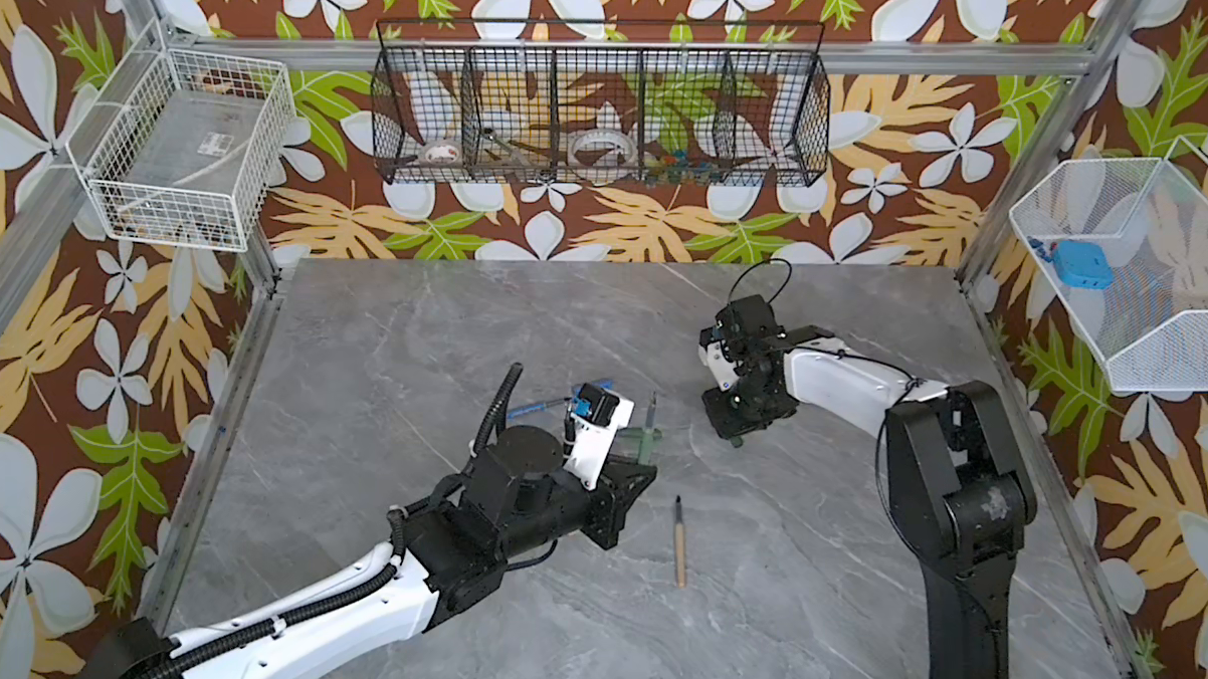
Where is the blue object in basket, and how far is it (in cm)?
(1083, 264), 87.2 cm
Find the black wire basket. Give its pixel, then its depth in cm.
(472, 100), 98.6 cm
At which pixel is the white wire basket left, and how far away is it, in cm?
(184, 148), 87.4 cm
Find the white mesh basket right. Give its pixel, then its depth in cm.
(1178, 281), 82.4 cm
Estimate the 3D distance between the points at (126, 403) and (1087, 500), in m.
1.242
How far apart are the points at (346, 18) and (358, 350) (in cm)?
46.8
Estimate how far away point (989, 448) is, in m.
0.585
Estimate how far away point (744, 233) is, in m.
1.210
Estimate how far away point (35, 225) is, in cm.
70.5
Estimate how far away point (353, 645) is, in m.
0.519
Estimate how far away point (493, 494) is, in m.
0.586
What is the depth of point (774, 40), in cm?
95.1
